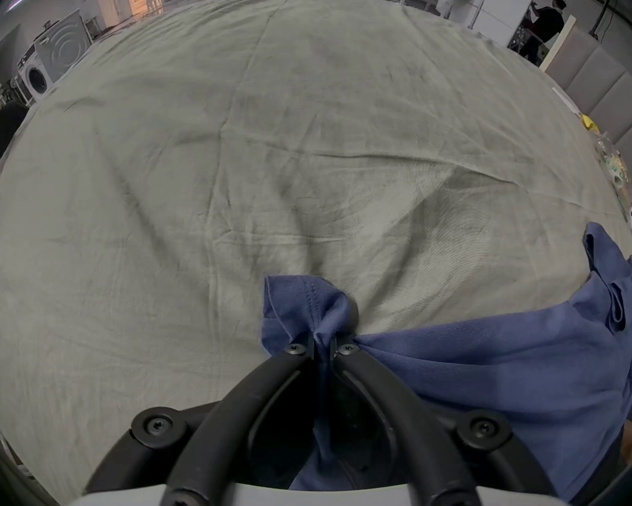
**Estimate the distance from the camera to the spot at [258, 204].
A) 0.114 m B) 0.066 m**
A

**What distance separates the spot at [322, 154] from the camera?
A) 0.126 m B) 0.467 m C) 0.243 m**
A

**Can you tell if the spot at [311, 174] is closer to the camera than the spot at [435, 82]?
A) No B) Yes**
B

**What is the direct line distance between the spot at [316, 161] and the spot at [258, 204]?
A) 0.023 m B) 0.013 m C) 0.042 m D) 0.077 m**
C

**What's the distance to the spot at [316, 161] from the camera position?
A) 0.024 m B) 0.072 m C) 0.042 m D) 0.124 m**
D

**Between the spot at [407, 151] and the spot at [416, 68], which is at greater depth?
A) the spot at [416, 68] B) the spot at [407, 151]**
A

